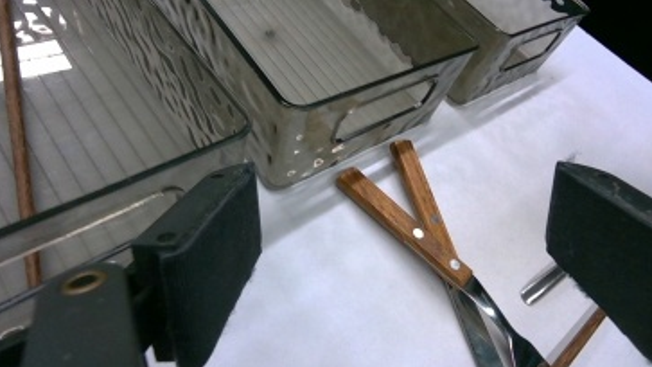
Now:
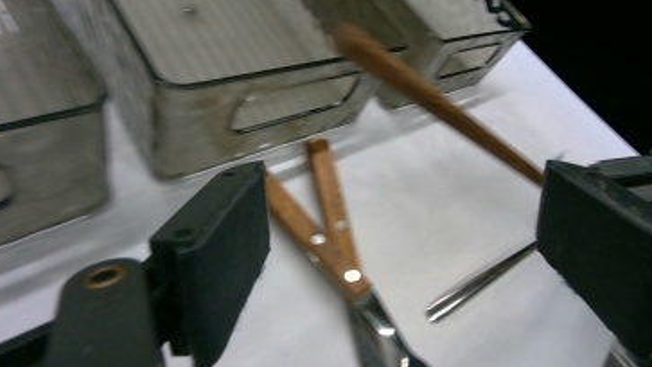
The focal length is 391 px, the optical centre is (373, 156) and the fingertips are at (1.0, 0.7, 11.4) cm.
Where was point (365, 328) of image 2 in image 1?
[469, 312]
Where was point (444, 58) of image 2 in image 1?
[509, 51]
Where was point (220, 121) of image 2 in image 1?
[326, 133]
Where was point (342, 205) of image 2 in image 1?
[432, 200]
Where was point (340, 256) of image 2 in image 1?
[440, 247]
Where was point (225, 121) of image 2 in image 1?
[330, 133]
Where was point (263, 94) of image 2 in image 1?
[360, 105]
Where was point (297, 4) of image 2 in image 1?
[361, 14]
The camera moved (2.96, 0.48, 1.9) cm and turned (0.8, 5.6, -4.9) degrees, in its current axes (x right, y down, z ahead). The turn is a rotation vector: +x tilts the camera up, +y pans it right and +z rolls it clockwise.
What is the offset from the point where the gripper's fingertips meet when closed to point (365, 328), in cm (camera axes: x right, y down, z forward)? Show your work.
In image 1: (469, 312)
Lens distortion: small
Without the rotation = (469, 312) rotated by (-0.8, -5.6, 4.9) degrees = (416, 322)
Disparity in x = 416 - 365 = 51 px
Pixels from centre = 416 - 373 = 43 px
Depth = (focal length * move right - pixels from centre * move ahead) / disparity = (391 * 2.96 - 43 * 1.9) / 51 = (1157.36 - 81.7) / 51 = 1075.66 / 51 = 21.1 cm
Right of the camera = (x - centre x) * depth / focal length = (365 - 373) * 21.1 / 391 = -0.4 cm
Down from the camera = (y - centre y) * depth / focal length = (328 - 156) * 21.1 / 391 = 9.3 cm
From the fingertips = (right, down, depth) - fingertips = (-0.4, 9.3, 21.1) - (1.0, 0.7, 11.4) = (-1.4, 8.6, 9.7) cm
Between the fingers? no
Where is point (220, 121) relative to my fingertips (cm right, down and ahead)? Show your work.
In image 1: (326, 133)
Lens distortion: small
Without the rotation = (326, 133) rotated by (-0.8, -5.6, 4.9) degrees = (289, 132)
Disparity in x = 289 - 220 = 69 px
Pixels from centre = 289 - 373 = -84 px
Depth = (focal length * move right - pixels from centre * move ahead) / disparity = (391 * 2.96 - (-84) * 1.9) / 69 = (1157.36 - (-159.6)) / 69 = 1316.96 / 69 = 19.1 cm
Right of the camera = (x - centre x) * depth / focal length = (220 - 373) * 19.1 / 391 = -7.5 cm
Down from the camera = (y - centre y) * depth / focal length = (121 - 156) * 19.1 / 391 = -1.7 cm
From the fingertips = (right, down, depth) - fingertips = (-7.5, -1.7, 19.1) - (1.0, 0.7, 11.4) = (-8.5, -2.4, 7.7) cm
Between the fingers? no
